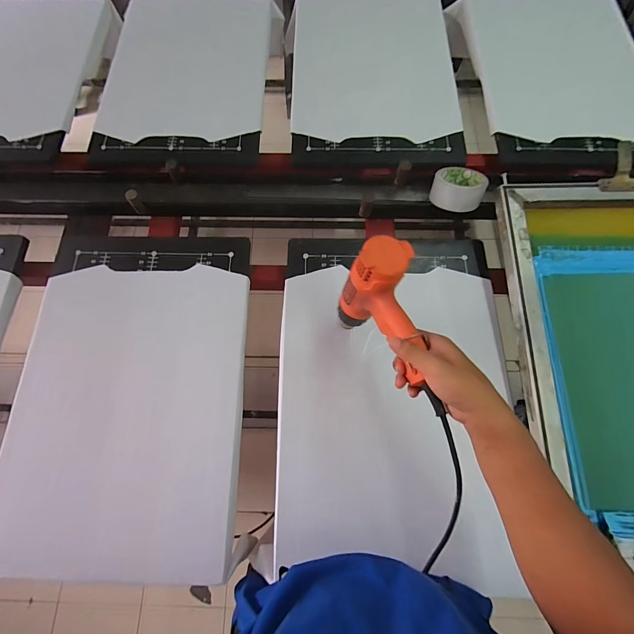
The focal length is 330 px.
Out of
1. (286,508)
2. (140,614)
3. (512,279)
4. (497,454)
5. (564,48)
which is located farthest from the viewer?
(140,614)

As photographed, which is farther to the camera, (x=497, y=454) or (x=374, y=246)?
(x=374, y=246)

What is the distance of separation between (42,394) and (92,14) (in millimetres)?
1078

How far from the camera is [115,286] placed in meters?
0.632

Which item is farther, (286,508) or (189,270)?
(189,270)

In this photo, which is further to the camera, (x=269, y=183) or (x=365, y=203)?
(x=269, y=183)

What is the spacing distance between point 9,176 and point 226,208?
56.1 cm

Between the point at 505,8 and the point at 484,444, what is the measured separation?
4.204 ft

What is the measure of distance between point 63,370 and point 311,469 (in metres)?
0.485

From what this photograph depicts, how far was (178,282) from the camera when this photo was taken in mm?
650

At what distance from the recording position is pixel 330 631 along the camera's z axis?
30.8 cm

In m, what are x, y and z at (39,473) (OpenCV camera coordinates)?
(-0.484, 0.273, 0.543)

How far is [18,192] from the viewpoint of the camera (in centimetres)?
74.7

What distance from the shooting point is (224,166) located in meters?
0.757

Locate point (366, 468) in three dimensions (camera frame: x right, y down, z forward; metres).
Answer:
(0.081, 0.250, 0.546)

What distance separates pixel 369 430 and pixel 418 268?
328mm

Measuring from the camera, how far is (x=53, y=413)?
55.9cm

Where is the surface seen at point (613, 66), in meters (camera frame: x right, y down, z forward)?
(0.778, -0.659, 0.897)

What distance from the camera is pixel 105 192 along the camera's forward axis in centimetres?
74.8

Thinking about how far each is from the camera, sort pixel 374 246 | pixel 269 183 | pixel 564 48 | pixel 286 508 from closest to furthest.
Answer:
pixel 374 246 < pixel 286 508 < pixel 269 183 < pixel 564 48

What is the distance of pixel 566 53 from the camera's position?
3.155 ft

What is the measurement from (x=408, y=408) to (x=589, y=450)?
48.6 cm

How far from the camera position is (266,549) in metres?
0.538
